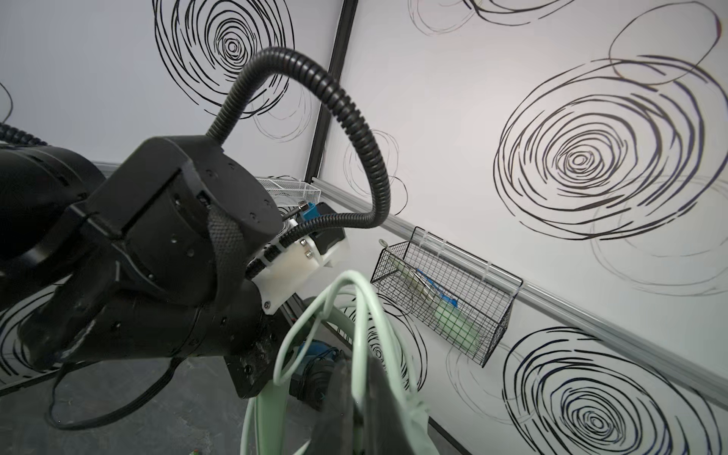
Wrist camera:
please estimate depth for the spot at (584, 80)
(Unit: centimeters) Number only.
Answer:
47.7
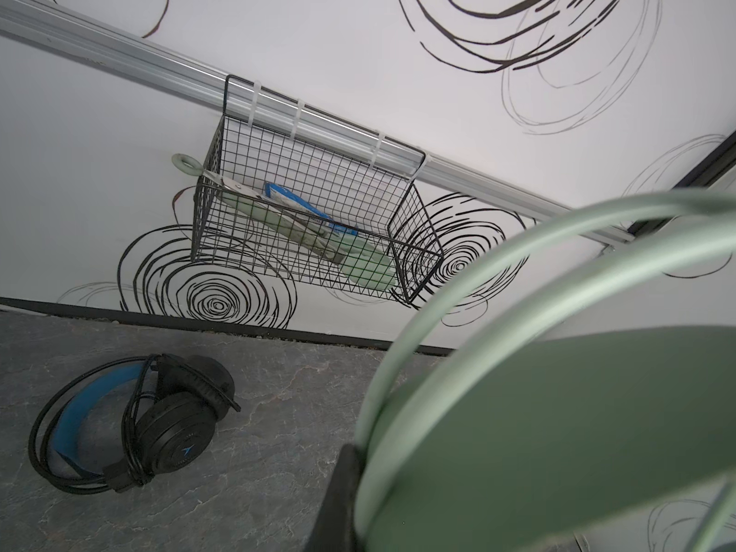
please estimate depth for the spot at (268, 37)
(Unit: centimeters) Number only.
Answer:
35.2
